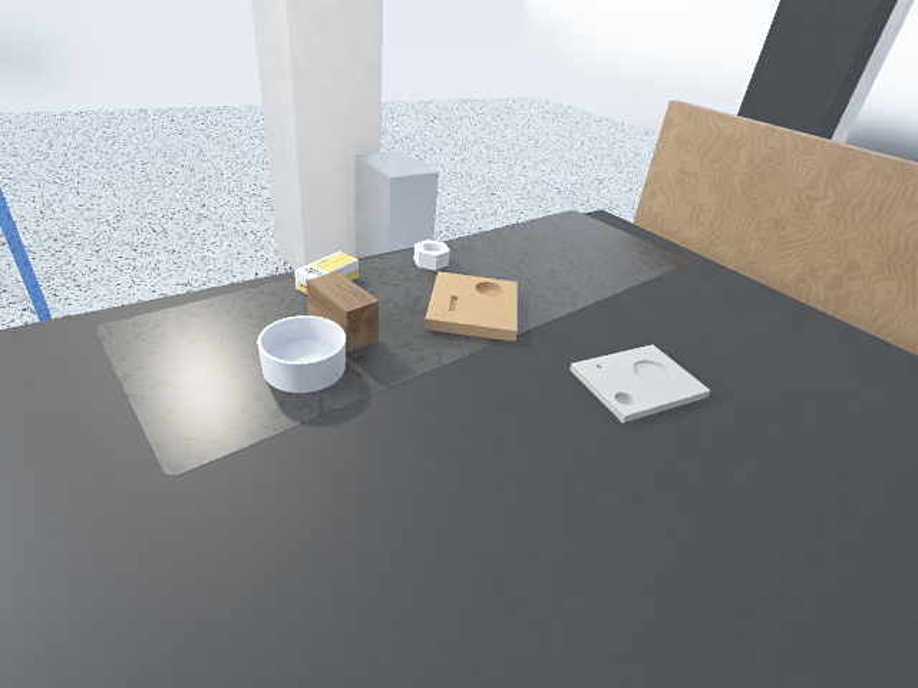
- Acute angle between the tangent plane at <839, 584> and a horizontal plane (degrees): 0
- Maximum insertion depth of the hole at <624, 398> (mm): 6
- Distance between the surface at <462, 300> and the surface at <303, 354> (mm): 181
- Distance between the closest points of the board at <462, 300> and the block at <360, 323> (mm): 51
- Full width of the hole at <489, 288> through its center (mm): 32
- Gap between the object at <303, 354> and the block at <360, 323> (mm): 6
